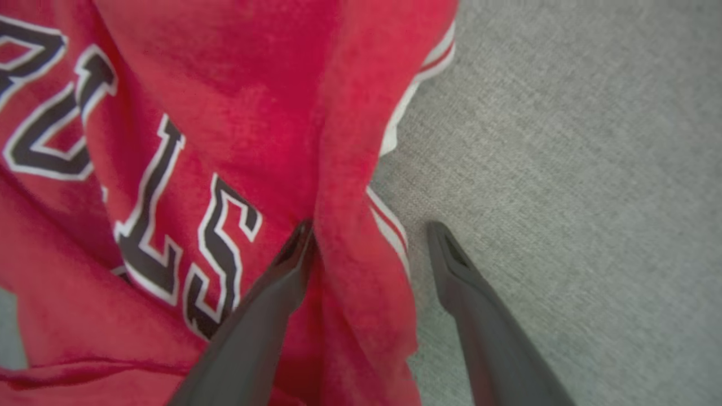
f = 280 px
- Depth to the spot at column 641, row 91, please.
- 8.8 centimetres
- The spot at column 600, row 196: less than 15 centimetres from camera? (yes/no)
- yes
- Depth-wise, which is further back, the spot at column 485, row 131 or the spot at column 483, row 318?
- the spot at column 485, row 131
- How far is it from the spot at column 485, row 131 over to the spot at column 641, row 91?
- 5.4 centimetres
